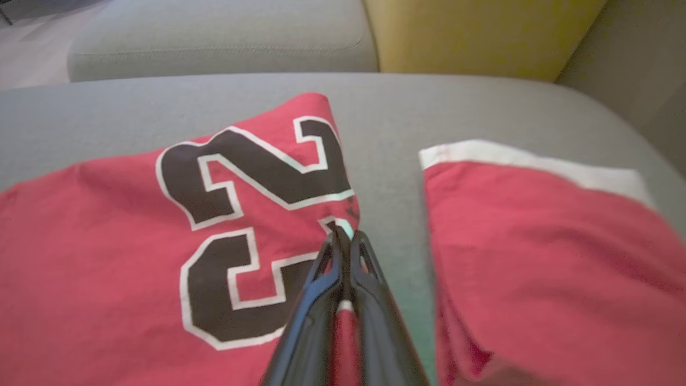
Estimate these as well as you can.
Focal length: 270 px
Operator: How far back from the lens is the spot at pixel (x=617, y=243) in cm? Number only.
Robot: 13.8
Operator: How far back from the lens is the spot at pixel (x=623, y=105) in cm? Number only.
Robot: 38.1
Operator: How far back from the lens is the spot at pixel (x=599, y=134) in cm? Number only.
Robot: 29.3
Operator: How far back from the lens is the spot at pixel (x=473, y=305) in cm? Number only.
Robot: 12.6
Operator: How far back from the lens is the spot at pixel (x=89, y=153) in cm? Number only.
Robot: 21.9
Operator: How far back from the lens is the spot at pixel (x=212, y=57) in cm? Number only.
Robot: 45.2
Operator: Where along the depth axis is the spot at pixel (x=573, y=110), counting from the camera in cm? Number only.
Robot: 32.5
Operator: How far off is the spot at pixel (x=623, y=105) from the spot at pixel (x=473, y=305) in cm? Number only.
Robot: 46.2
